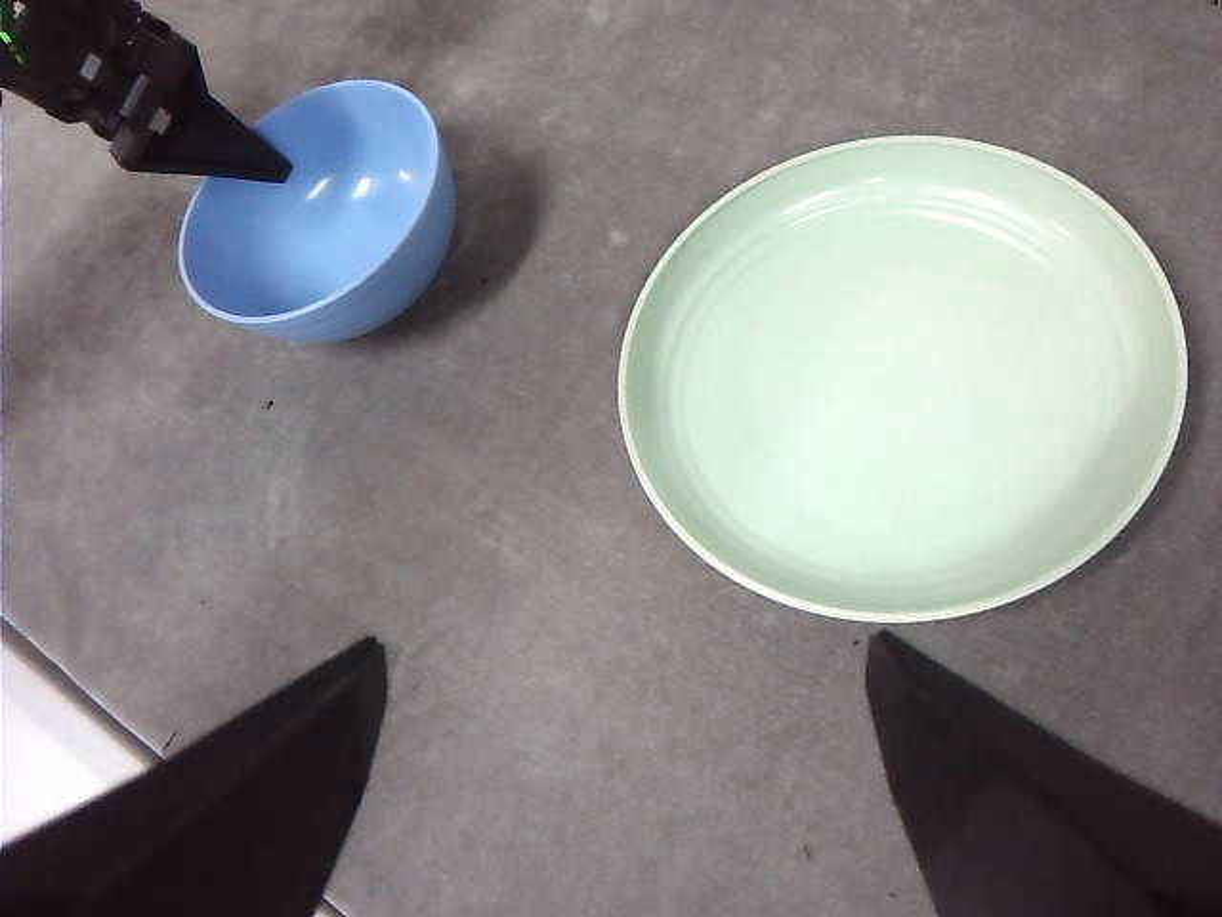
Of the green plate and the blue bowl, which one is farther from the camera?
Answer: The blue bowl.
Determine the physical width of the green plate. [cm]
Answer: About 20.0 centimetres.
